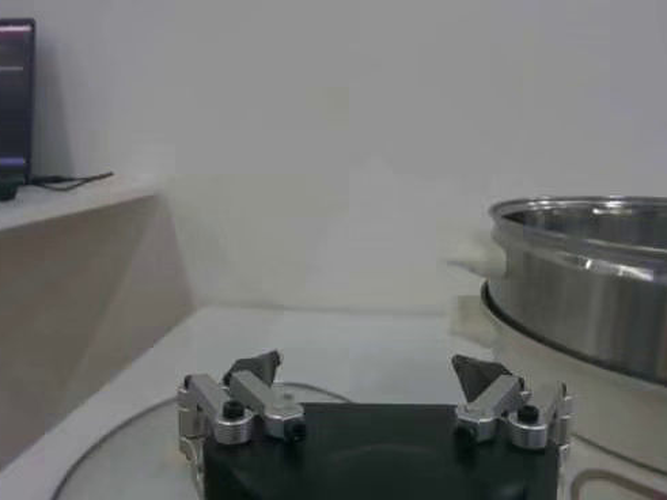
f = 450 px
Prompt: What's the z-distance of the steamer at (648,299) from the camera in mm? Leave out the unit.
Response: 233

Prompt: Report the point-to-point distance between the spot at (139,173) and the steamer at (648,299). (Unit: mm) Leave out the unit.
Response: 745

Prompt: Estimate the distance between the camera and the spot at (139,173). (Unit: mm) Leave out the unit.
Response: 765

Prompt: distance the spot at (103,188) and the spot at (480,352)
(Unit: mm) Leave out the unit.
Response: 590

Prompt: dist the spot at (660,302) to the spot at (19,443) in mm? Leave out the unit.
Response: 1119

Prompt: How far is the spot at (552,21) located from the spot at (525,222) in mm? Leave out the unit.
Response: 373

